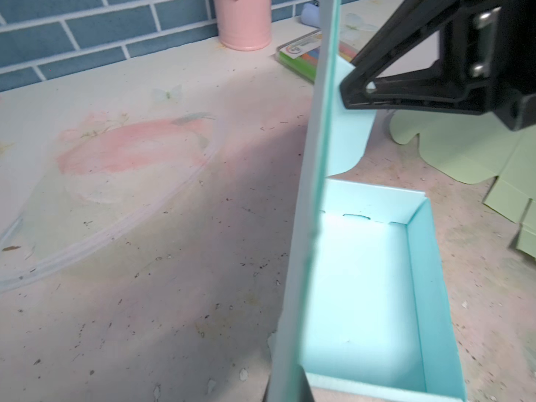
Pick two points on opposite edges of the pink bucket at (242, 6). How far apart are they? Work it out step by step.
True span ~ 8.7 cm
Edge pixels: (216, 20), (270, 20)
Span in pixels = 270 - 216 = 54 px
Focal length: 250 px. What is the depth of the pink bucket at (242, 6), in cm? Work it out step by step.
Distance = focal length * true span / span in pixels = 250 * 8.7 / 54 = 40.3 cm
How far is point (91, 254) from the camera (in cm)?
22.7
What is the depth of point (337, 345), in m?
0.19
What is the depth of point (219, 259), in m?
0.23
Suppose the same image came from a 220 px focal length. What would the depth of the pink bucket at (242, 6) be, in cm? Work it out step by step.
Distance = focal length * true span / span in pixels = 220 * 8.7 / 54 = 35.4 cm
